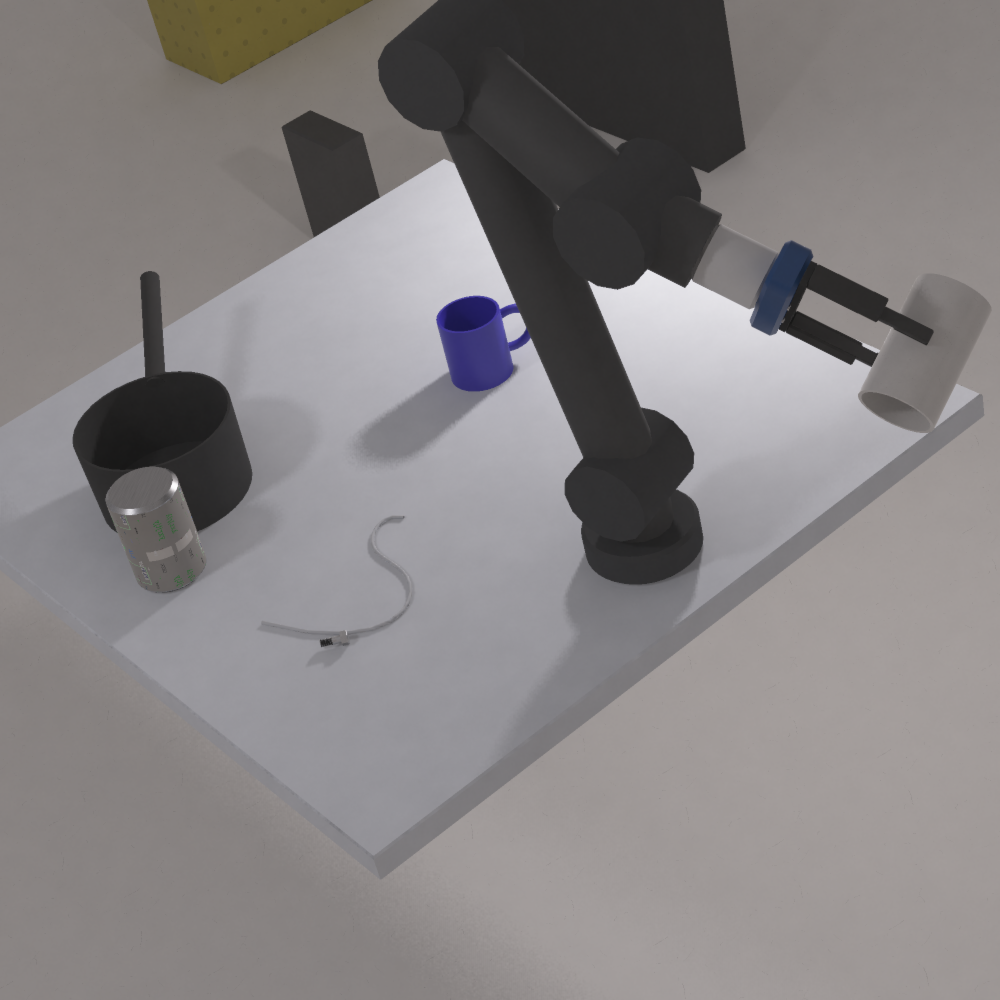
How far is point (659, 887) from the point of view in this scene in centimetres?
293.7

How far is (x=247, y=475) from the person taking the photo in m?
2.36

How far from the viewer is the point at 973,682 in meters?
3.11

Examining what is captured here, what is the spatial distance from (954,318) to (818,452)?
1.512ft

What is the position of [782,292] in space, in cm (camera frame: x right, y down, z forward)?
(22.3, -16.4, 176.9)

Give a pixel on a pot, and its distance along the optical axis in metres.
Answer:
(166, 429), 2.435 metres

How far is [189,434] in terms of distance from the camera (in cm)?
244.0

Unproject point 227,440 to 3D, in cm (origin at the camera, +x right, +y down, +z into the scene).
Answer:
(-28.1, -6.1, 231.0)

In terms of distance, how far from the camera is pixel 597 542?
6.976ft

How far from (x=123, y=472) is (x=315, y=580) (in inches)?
9.05

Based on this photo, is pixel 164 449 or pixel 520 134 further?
pixel 164 449

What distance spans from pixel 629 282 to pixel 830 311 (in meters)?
2.11

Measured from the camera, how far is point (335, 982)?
292.2cm

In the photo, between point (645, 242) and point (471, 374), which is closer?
point (645, 242)

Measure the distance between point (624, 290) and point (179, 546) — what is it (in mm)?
610

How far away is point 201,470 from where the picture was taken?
228.8cm

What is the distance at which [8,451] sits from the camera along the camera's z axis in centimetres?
251.0

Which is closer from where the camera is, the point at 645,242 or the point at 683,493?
the point at 645,242
